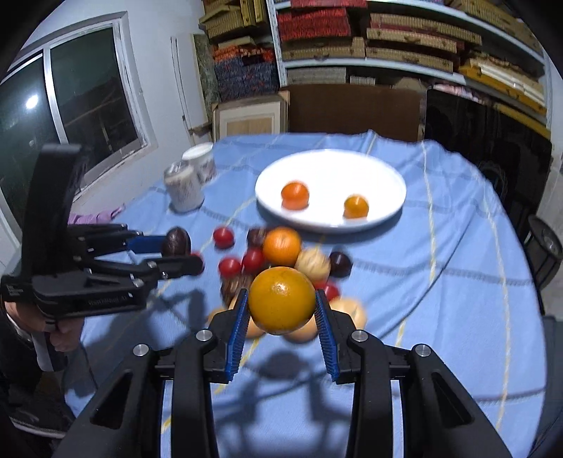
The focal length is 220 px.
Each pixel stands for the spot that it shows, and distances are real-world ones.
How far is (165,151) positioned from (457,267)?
1.651 m

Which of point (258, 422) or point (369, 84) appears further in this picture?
point (369, 84)

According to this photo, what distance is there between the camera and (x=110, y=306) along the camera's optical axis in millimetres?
94

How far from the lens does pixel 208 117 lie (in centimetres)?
147.4

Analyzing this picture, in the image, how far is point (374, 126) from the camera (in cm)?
108.7

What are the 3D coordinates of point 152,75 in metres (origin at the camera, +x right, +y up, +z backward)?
(-0.873, 1.095, -0.926)

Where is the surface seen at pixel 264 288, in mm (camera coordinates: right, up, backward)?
(-9, -24, -106)

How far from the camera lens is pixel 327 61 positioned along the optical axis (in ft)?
3.126

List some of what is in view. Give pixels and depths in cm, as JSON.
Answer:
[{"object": "orange fruit", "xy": [281, 299], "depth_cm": 10.1}]

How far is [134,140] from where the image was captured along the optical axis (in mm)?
1097

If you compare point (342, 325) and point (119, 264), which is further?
point (119, 264)

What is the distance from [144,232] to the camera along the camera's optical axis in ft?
1.220

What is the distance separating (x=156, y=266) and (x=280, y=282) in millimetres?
97

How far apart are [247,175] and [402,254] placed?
1.188ft

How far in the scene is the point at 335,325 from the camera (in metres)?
0.081

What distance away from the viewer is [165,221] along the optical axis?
384 mm

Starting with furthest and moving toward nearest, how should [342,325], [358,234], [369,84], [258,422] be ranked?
1. [369,84]
2. [358,234]
3. [258,422]
4. [342,325]

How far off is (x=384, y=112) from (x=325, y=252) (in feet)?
3.876
